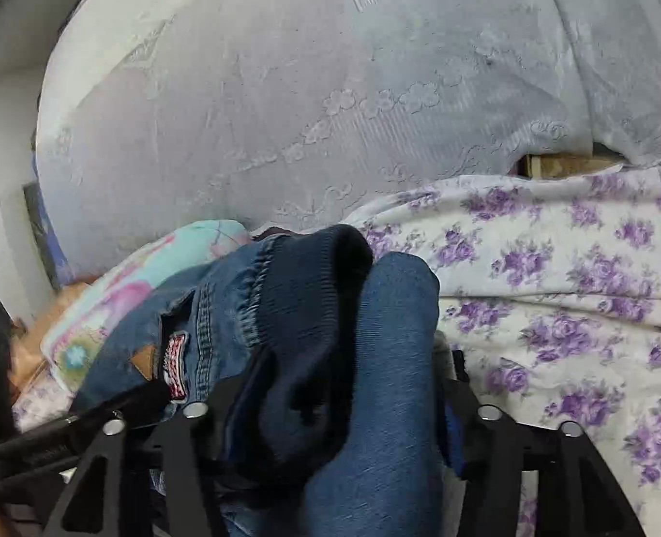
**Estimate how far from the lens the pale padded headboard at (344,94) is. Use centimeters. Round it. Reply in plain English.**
Depth: 37 cm.

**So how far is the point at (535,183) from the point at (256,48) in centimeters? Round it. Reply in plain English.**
Straight line: 46 cm.

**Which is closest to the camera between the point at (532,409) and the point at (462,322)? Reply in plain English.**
The point at (532,409) is the nearer one.

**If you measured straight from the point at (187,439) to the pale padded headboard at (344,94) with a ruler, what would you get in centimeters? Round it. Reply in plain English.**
43 cm

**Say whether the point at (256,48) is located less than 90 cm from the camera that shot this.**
Yes.

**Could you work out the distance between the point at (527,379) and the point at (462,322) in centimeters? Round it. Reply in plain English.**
~9 cm

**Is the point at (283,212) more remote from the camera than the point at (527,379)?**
Yes.

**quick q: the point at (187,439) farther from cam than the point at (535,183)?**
No.

